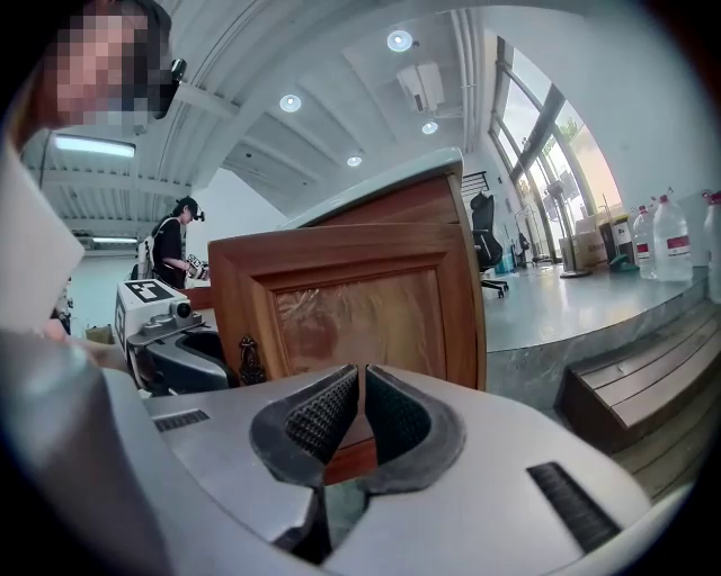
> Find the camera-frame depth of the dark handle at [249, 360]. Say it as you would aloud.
Twelve centimetres.
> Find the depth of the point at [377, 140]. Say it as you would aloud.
Five hundred sixty-six centimetres.
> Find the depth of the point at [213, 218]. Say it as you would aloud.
Two hundred sixty-five centimetres.
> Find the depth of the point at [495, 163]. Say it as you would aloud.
Three hundred eighty-eight centimetres.
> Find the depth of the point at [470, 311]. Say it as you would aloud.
Twenty-one centimetres.
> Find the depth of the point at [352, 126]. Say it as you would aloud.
Four hundred ninety-seven centimetres.
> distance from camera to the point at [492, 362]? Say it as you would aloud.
Fifty-one centimetres.
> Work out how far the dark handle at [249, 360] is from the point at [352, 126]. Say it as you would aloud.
Seven hundred fifty-five centimetres.
